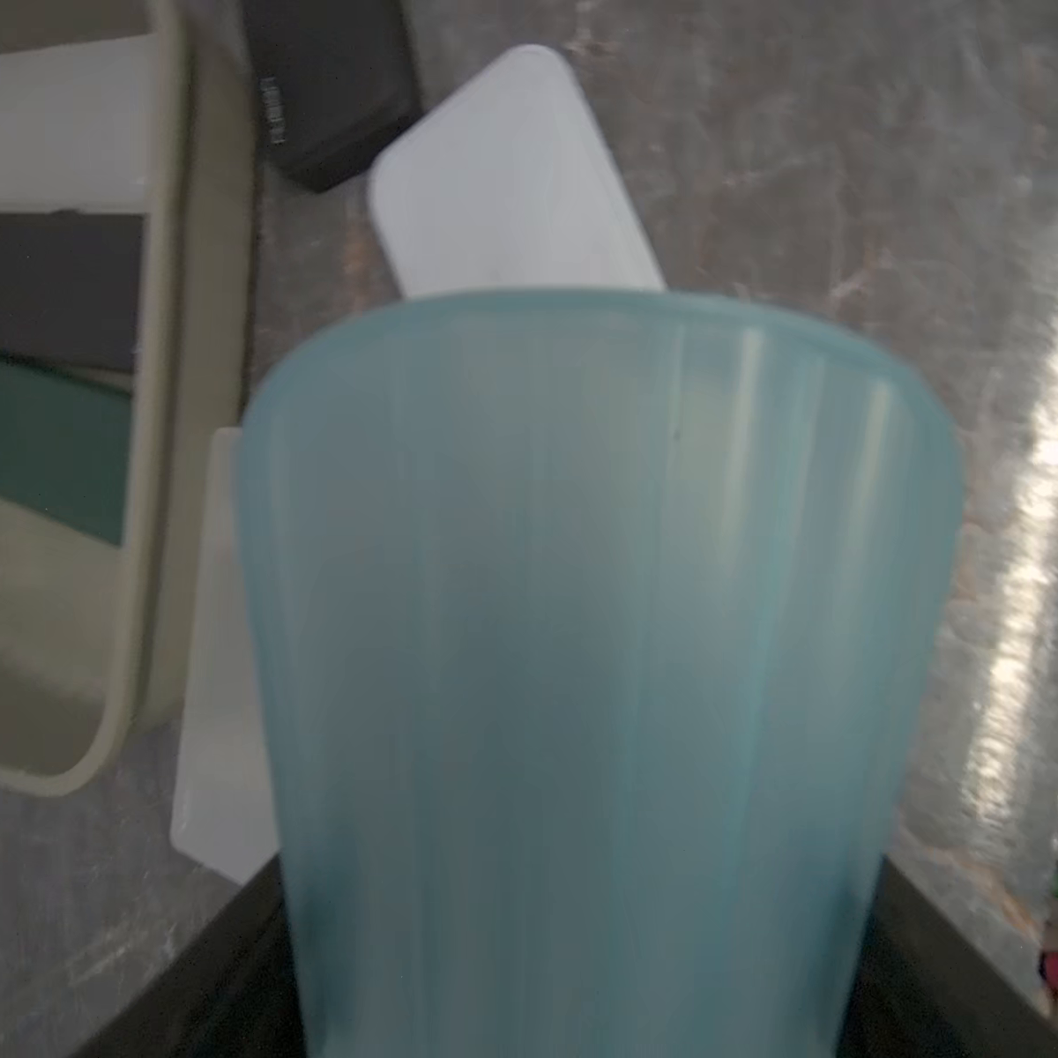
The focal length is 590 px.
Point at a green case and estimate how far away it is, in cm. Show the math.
Pixel: (26, 431)
Edges: (11, 501), (52, 369)
Size in the image = sqrt((52 - 11)^2 + (501 - 369)^2) = 138 px
Real size ≈ 7.2 cm
Distance from the camera = focal length * real size / size in the image = 590 * 7.2 / 138 = 30.8 cm
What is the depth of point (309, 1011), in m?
0.069
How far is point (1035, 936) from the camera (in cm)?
19.1
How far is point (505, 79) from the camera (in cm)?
20.9
